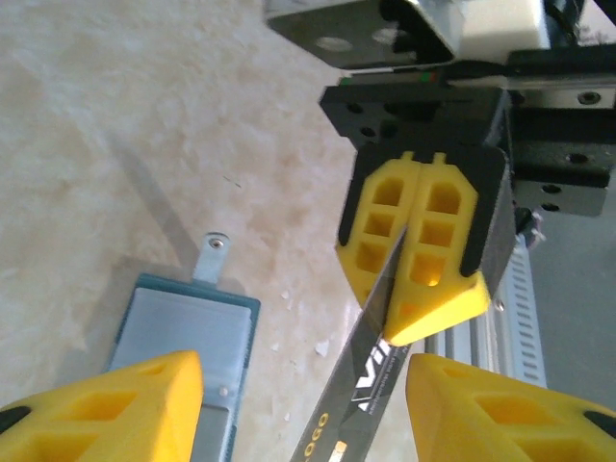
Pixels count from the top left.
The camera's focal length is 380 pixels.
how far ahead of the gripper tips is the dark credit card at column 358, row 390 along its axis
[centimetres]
1.9 cm
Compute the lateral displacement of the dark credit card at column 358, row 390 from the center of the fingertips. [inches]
0.7 in right
